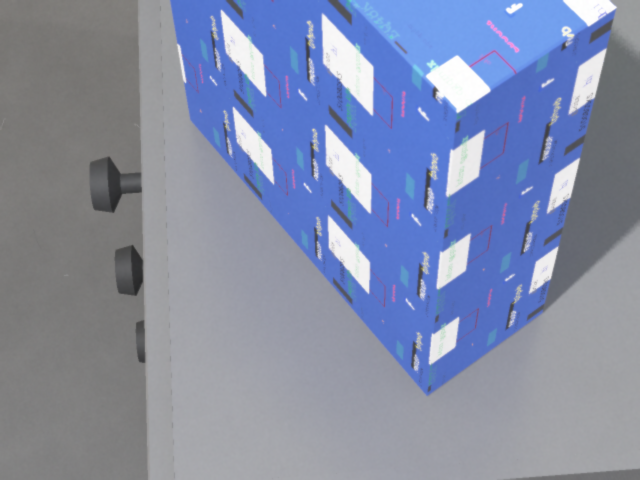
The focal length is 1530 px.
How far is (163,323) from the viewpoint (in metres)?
0.670

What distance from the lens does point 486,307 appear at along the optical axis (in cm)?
60.3

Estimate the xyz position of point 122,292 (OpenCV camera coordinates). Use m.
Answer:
(-0.106, 0.028, 0.824)

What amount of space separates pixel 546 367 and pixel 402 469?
0.076m

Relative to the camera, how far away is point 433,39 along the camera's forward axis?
0.465m

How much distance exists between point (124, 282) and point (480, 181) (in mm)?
353

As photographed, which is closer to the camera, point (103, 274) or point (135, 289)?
point (135, 289)

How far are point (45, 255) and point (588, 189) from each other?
0.428 metres

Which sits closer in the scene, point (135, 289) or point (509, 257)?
point (509, 257)

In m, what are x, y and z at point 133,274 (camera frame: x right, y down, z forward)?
(-0.099, 0.018, 0.816)

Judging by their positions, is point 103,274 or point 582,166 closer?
point 582,166

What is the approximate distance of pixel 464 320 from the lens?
1.961 ft

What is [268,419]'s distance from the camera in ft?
2.087

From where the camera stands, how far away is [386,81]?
19.08 inches

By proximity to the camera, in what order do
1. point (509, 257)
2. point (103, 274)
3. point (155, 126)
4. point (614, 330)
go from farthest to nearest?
point (103, 274)
point (155, 126)
point (614, 330)
point (509, 257)

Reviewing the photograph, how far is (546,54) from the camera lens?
46.3cm

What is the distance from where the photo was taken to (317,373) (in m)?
0.646

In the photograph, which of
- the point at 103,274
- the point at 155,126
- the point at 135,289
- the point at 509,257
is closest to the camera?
the point at 509,257

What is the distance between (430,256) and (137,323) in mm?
393

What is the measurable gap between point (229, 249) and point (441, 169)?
0.674 feet

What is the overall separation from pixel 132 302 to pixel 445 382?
1.231 feet

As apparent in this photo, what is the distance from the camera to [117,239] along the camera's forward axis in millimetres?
997

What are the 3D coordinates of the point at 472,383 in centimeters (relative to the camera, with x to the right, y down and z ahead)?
(6.4, 6.0, 64.2)
